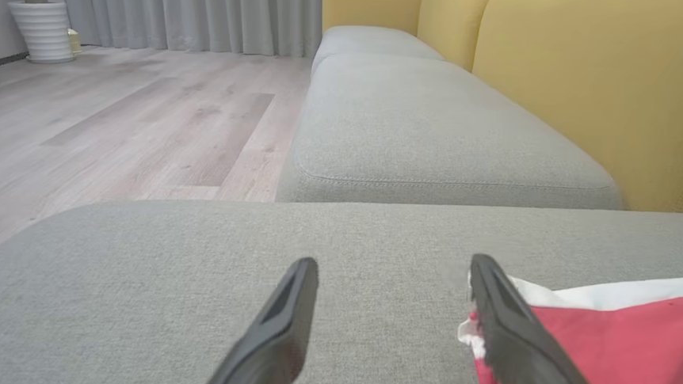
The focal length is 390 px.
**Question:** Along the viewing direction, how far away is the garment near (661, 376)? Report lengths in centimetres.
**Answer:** The camera is 14.5cm from the garment near (661, 376).

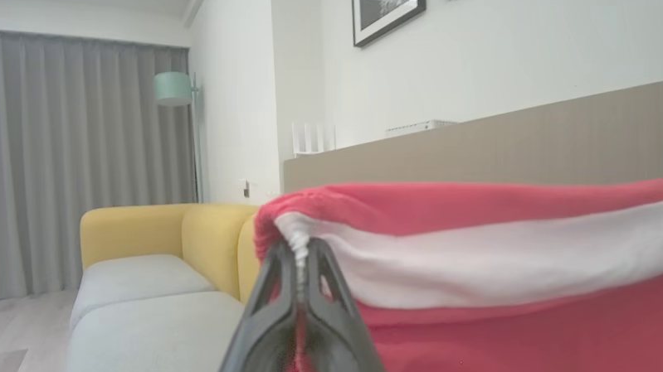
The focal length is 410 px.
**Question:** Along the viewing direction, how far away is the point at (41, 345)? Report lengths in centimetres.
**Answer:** The camera is 189.0cm from the point at (41, 345).

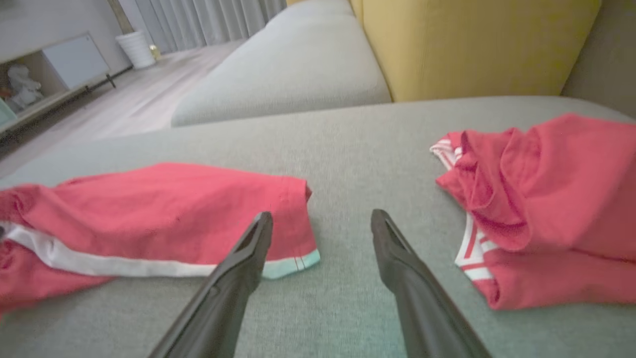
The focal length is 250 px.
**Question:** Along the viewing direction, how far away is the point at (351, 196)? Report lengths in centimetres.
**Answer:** The camera is 22.7cm from the point at (351, 196).

